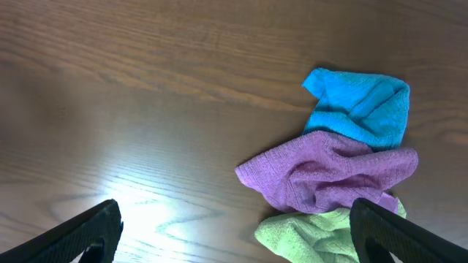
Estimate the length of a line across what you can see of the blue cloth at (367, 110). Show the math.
True span ≈ 13.3 cm
Endpoints: (316, 105), (407, 115)
Apparent span = √((407 - 316)² + (115 - 105)²) = 92 px
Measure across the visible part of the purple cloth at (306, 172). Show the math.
True span ≈ 26.2 cm
Endpoints: (236, 172), (412, 172)
Apparent span = 412 - 236 = 176 px
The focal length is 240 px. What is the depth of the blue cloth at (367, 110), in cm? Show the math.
Depth = focal length × true span / apparent span = 240 × 13.3 / 92 = 34.7 cm
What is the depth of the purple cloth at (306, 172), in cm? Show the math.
Depth = focal length × true span / apparent span = 240 × 26.2 / 176 = 35.7 cm
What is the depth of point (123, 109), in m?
0.386
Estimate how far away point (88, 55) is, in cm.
38.2
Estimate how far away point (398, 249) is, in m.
0.069
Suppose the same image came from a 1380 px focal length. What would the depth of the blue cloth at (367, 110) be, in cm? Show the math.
Depth = focal length × true span / apparent span = 1380 × 13.3 / 92 = 199.5 cm
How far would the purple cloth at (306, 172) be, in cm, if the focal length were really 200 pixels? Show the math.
Depth = focal length × true span / apparent span = 200 × 26.2 / 176 = 29.8 cm
